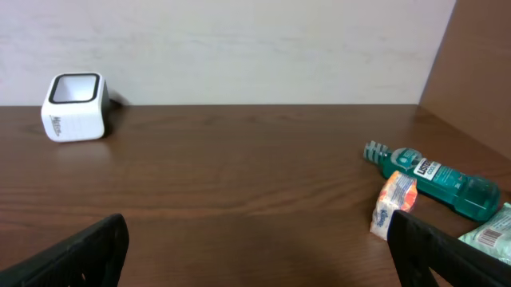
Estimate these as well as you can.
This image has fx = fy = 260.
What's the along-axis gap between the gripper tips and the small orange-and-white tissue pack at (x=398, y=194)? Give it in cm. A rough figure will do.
18 centimeters.
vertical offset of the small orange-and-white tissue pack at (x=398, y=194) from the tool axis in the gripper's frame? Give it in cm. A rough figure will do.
Down: 11 centimeters.
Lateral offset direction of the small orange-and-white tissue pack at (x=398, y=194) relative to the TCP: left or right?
Right.
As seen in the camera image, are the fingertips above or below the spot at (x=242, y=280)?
Above.
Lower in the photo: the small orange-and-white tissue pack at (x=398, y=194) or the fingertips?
The fingertips.
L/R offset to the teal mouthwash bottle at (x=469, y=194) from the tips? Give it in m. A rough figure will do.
Right: 0.28 meters.
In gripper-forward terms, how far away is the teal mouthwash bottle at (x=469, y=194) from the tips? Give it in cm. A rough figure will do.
21 centimeters.
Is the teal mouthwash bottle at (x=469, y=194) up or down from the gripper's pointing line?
Down.
